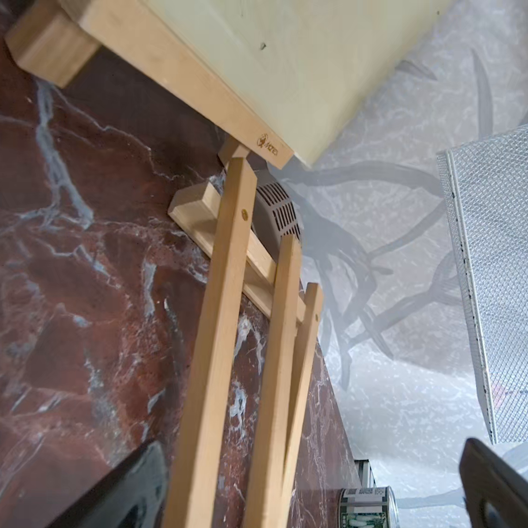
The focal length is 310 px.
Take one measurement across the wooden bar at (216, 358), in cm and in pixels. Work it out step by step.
Real size ≈ 2.0 cm
Edges: (192, 355), (232, 361)
Size in pixels = √((232 - 192)² + (361 - 355)²) = 40 px
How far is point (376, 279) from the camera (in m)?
0.489
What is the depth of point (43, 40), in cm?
12.4
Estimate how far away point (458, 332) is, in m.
0.484
